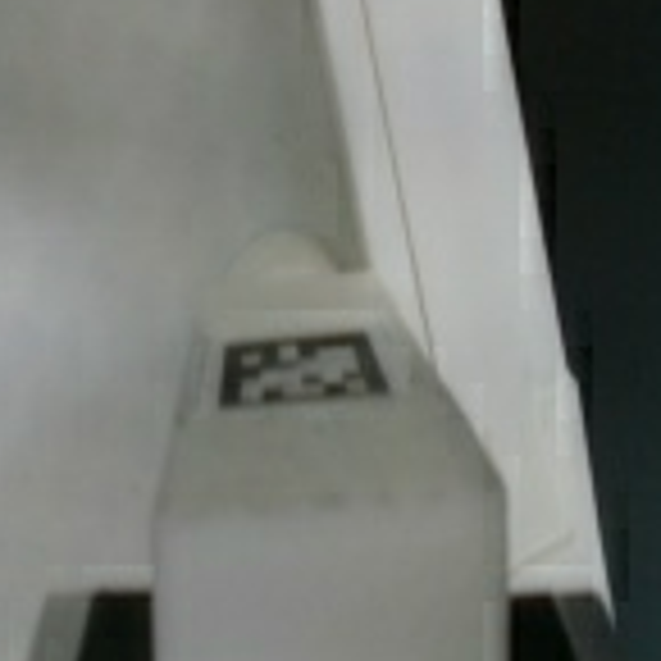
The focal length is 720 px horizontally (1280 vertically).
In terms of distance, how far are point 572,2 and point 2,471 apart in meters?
0.133

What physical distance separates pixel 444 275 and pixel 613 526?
2.44 inches

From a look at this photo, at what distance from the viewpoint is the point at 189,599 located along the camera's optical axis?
0.061m

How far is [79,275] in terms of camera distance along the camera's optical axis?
0.494 feet

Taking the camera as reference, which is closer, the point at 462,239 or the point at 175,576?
the point at 175,576

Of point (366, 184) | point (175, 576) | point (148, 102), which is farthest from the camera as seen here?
point (148, 102)

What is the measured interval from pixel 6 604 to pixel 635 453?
0.457ft

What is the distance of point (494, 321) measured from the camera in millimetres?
128

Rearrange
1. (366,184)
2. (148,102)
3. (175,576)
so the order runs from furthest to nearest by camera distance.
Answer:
(148,102) > (366,184) > (175,576)

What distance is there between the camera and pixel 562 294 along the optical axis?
156 millimetres

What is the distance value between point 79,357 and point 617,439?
0.380 ft

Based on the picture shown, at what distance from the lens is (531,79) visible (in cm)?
15.0

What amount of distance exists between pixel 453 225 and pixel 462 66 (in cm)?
1.5

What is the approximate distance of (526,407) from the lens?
0.426ft

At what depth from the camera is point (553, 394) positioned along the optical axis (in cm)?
13.0

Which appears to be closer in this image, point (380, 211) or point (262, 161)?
point (380, 211)

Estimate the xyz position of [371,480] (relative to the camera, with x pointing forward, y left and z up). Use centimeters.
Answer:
(6.6, -0.4, -0.8)

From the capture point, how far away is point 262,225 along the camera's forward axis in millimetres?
150

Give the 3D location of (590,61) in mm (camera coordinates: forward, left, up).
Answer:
(150, -52, 31)

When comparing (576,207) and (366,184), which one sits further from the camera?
(576,207)

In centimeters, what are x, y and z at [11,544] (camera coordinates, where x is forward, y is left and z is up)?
(15.8, 7.1, -2.7)

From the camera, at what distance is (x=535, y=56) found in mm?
149

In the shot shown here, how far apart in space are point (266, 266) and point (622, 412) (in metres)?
0.078
